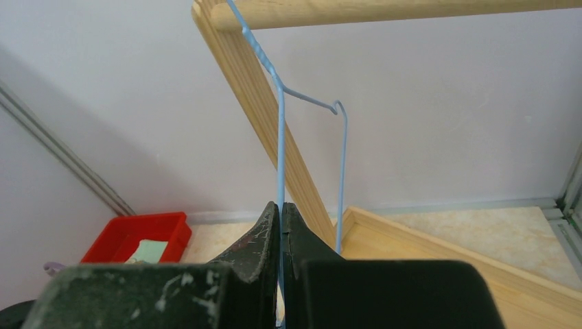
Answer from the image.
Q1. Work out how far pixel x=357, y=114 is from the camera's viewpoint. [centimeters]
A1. 61.2 centimeters.

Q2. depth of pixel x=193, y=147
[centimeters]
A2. 75.5 centimeters.

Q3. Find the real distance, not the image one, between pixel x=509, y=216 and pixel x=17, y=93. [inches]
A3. 47.1 inches.

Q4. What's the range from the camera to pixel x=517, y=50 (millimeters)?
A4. 481 millimeters.

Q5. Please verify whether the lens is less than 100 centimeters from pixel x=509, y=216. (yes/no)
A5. Yes.

